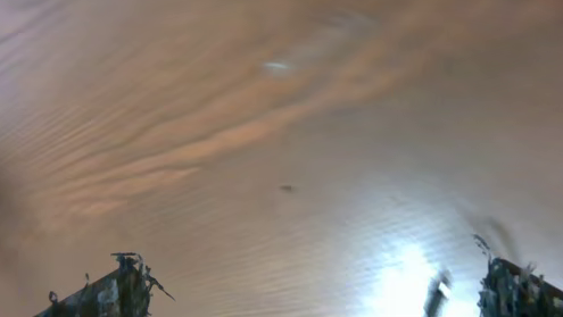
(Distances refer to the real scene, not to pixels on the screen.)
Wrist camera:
How far does the spot at pixel (x=533, y=191) sit from the spot at pixel (x=263, y=170)? Use a full sentence. Going straight from the spot at pixel (x=263, y=170) to the spot at pixel (x=533, y=191) covers 18.4 cm.
How far does the spot at pixel (x=87, y=239) sit from the spot at pixel (x=47, y=201)? Use a full sentence. Going straight from the spot at pixel (x=47, y=201) to the spot at pixel (x=87, y=239) covers 7.3 cm.
How far does the spot at pixel (x=485, y=197) sit from the spot at pixel (x=225, y=122)? Use a full sentence. Going straight from the spot at pixel (x=225, y=122) to the spot at pixel (x=485, y=197) covers 19.7 cm.
Between the spot at pixel (x=533, y=191) and the spot at pixel (x=205, y=115), what's closest to the camera? Use a full sentence. Looking at the spot at pixel (x=533, y=191) and the spot at pixel (x=205, y=115), the camera sits closer to the spot at pixel (x=533, y=191).
When you look at this photo, can you tell me which of the two, the spot at pixel (x=485, y=197) or the spot at pixel (x=47, y=201), is positioned farther away from the camera that took it? Use a full sentence. Of the spot at pixel (x=485, y=197) and the spot at pixel (x=47, y=201), the camera is farther from the spot at pixel (x=47, y=201).
What's the camera depth reading for the spot at pixel (x=225, y=122)? Use a full sentence. From where the picture was taken, the spot at pixel (x=225, y=122) is about 30.3 cm away.
